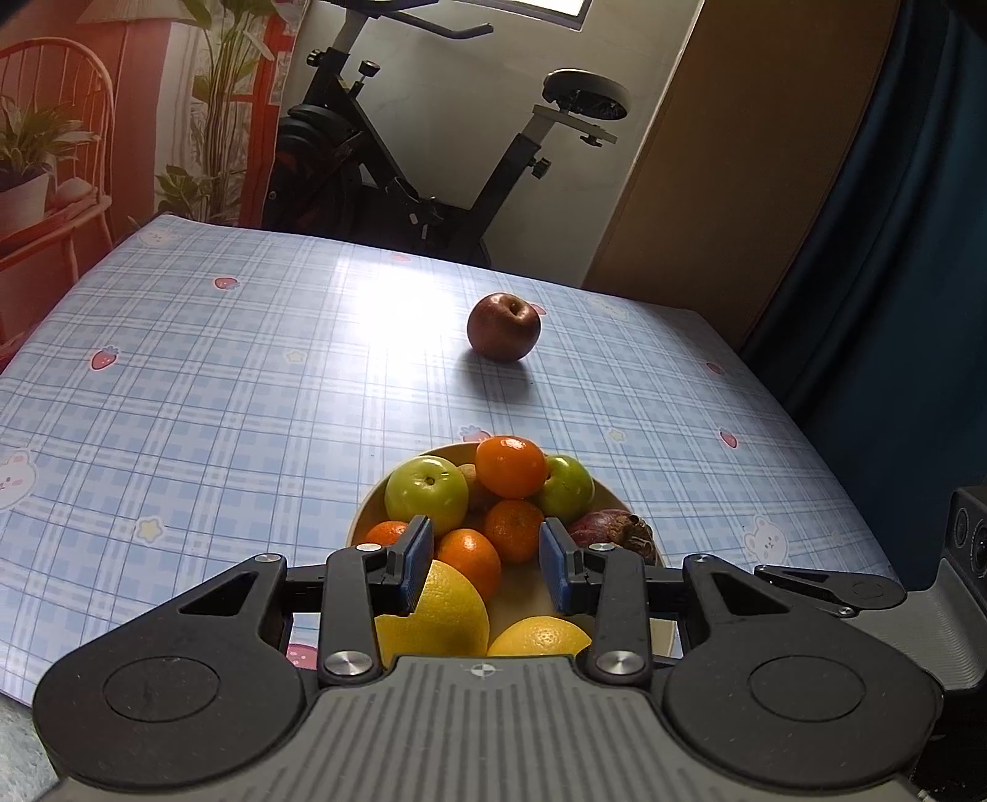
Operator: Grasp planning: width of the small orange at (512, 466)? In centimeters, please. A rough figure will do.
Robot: approx. 4cm
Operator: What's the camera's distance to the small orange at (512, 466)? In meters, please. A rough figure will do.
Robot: approx. 0.26m
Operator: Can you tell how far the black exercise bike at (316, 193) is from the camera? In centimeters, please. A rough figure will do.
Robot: approx. 110cm
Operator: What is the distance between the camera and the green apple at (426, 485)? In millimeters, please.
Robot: approx. 246mm
